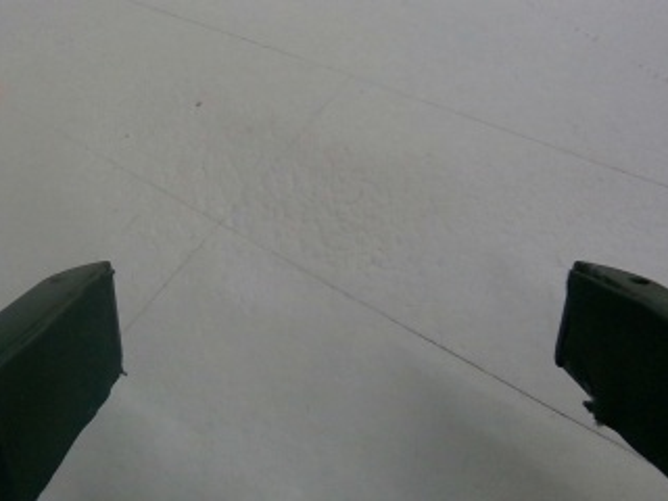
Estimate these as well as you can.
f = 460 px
measured depth of the spot at (433, 278):
15 centimetres
estimated 3D distance, the spot at (1, 78) to the spot at (370, 380):
23 centimetres
the spot at (358, 44) observed depth:
22 centimetres
the spot at (26, 209)/the spot at (1, 78) closer to camera:
the spot at (26, 209)
line length the spot at (26, 209) to the spot at (358, 44):
16 centimetres
farther one between the spot at (122, 234) and the spot at (618, 383):
the spot at (122, 234)
